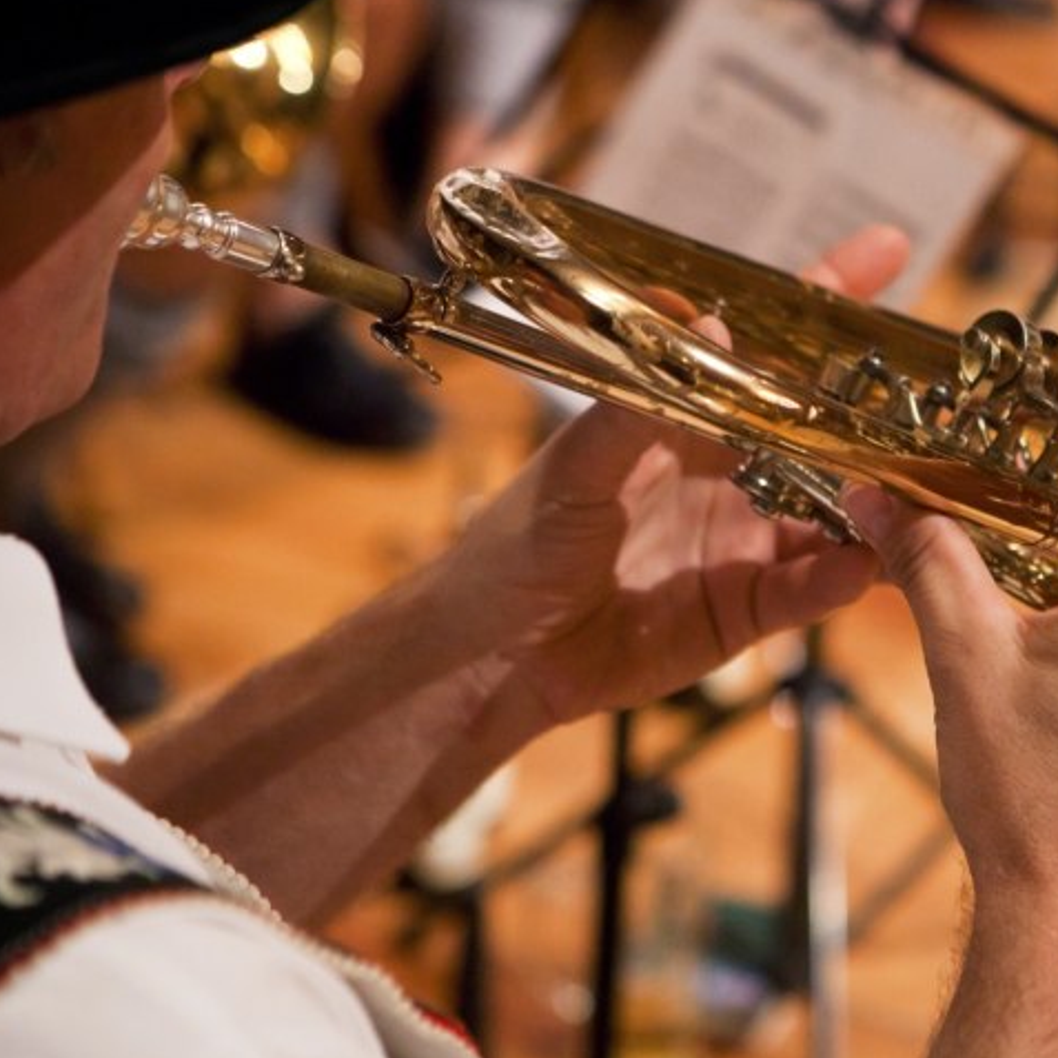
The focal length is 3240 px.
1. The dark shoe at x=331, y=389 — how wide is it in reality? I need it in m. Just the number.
0.08
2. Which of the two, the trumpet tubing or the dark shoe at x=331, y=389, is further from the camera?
dark shoe
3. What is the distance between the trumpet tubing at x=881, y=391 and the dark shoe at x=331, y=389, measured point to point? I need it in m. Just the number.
1.35
